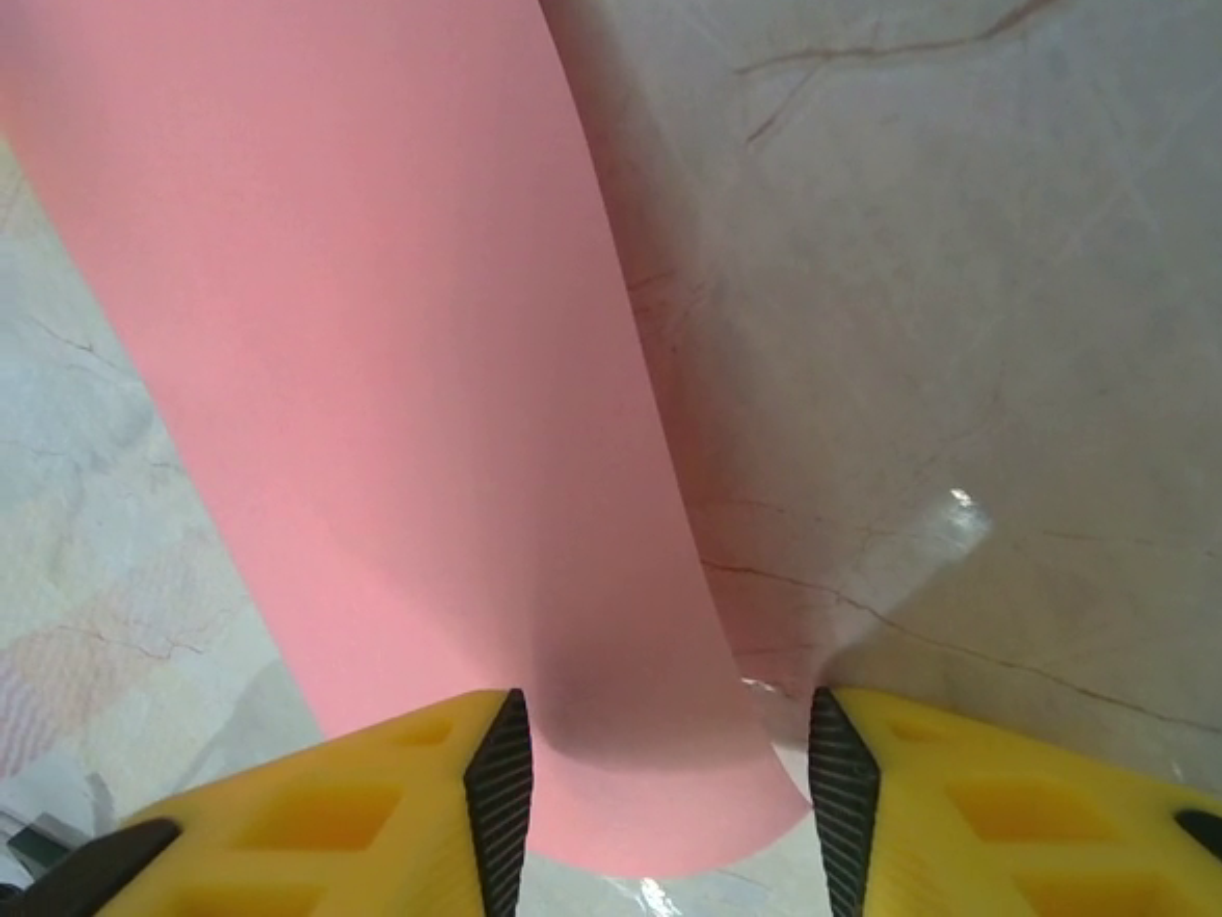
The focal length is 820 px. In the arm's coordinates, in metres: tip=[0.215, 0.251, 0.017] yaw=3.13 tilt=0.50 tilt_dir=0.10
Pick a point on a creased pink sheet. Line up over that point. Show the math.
Creased pink sheet: pixel (294, 132)
Spot straight below the gripper: (699, 681)
Error right in the picture: about -0.049 m
Error up in the picture: about 0.061 m
Picture right, in the arm's axes = (cos(yaw), sin(yaw)) = (cos(3.13), sin(3.13)) = (-1.000, 0.012)
Picture up, in the arm's axes = (-sin(yaw), cos(yaw)) = (-0.012, -1.000)
Move = error right * picture right + error up * picture up = -0.049 * (-1.000, 0.012) + 0.061 * (-0.012, -1.000) = (0.048, -0.062) m
Goal = tip + move = (0.215, 0.251) + (0.048, -0.062) = (0.263, 0.189) m
Distance to move = sqrt(0.048^2 + (-0.062)^2) = 0.078 m
Lined up before the move (within 0.02 m)? 0.078 >= 0.02, so no
